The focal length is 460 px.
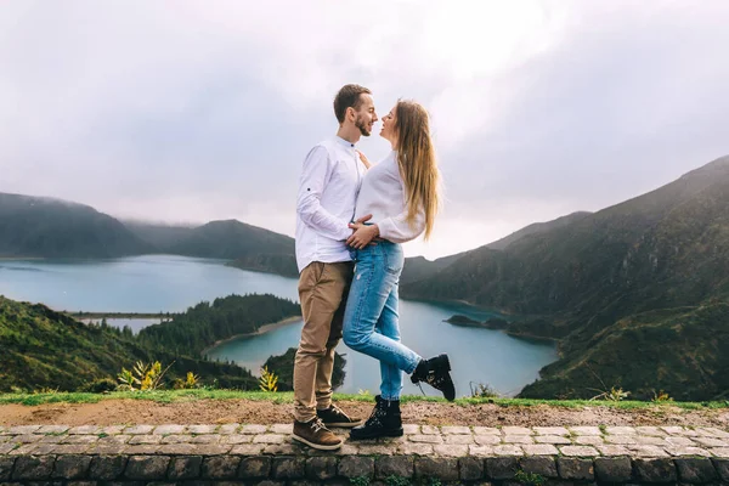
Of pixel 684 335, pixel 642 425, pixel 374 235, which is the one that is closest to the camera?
pixel 374 235

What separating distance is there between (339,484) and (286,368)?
261ft

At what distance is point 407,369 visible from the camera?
12.1ft

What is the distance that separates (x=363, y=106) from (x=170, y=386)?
290 inches

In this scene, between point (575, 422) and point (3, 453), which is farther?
point (575, 422)

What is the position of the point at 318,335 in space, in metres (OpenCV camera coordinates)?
(-0.36, 0.74, 3.68)

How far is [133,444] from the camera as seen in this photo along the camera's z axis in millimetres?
4191

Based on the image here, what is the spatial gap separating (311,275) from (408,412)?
8.01ft

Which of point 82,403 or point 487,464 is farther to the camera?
point 82,403

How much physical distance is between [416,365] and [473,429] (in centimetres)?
130

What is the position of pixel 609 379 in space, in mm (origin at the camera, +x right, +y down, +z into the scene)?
(37715, 21057, 71250)

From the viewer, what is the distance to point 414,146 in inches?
144

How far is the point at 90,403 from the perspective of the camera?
18.9 feet

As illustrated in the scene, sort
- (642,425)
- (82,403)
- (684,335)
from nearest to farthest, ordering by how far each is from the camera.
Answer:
1. (642,425)
2. (82,403)
3. (684,335)

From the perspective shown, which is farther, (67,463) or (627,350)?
(627,350)

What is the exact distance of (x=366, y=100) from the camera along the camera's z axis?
3.78m

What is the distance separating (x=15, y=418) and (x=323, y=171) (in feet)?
15.9

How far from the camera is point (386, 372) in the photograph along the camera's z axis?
394cm

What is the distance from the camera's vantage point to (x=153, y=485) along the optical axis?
12.6 feet

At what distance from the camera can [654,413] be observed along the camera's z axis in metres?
5.26

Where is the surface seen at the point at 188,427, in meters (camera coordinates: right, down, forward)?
(-1.73, 1.82, 4.56)

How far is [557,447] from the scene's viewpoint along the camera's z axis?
160 inches

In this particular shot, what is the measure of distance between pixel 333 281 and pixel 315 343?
1.68ft
